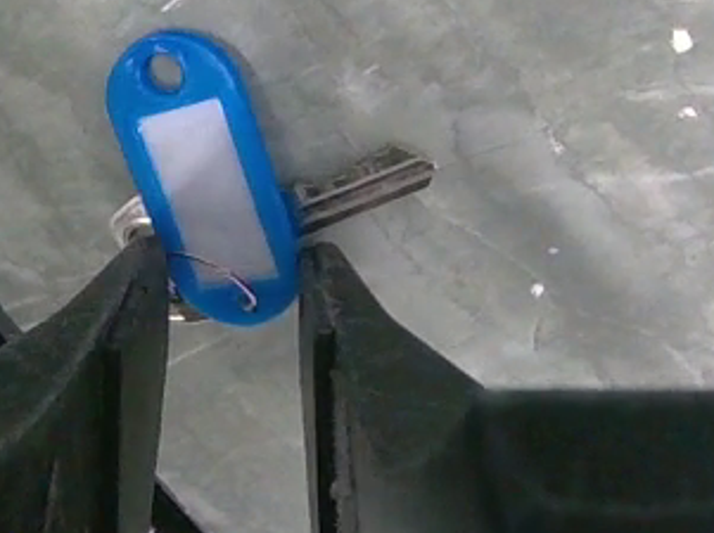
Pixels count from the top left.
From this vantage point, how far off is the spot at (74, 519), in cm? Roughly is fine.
8 cm
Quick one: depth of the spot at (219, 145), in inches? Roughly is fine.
5 in
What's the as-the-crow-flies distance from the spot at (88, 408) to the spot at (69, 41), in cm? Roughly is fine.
7 cm
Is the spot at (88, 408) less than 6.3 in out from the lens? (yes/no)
Yes
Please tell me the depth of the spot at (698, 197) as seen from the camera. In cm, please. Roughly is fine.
14 cm
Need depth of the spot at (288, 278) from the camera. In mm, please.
147 mm
